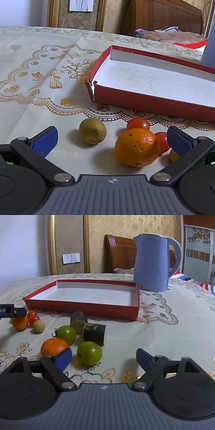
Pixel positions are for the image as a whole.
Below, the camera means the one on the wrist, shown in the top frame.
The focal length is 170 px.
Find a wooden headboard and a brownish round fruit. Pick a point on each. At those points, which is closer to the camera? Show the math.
Wooden headboard: at (159, 13), depth ~ 141.5 cm
Brownish round fruit: at (92, 130), depth ~ 17.0 cm
Comparison: 17.0 < 141.5
Closer to the camera: brownish round fruit
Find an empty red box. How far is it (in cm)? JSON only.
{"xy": [171, 105], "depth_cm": 22.4}
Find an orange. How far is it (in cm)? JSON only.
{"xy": [137, 148], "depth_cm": 14.0}
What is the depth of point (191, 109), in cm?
22.3
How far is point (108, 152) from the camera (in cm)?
17.1
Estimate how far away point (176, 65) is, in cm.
38.7
